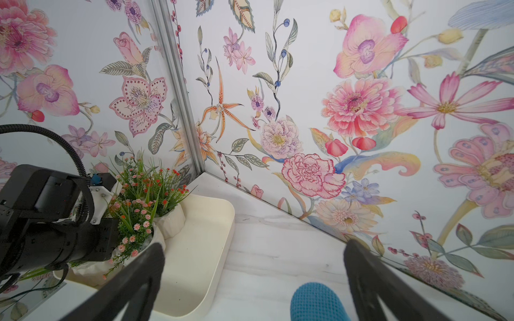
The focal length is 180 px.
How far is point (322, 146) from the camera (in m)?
0.402
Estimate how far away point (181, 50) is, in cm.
50.9
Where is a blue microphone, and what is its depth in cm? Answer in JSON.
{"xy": [316, 304], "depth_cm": 13.2}
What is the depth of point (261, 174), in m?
0.560
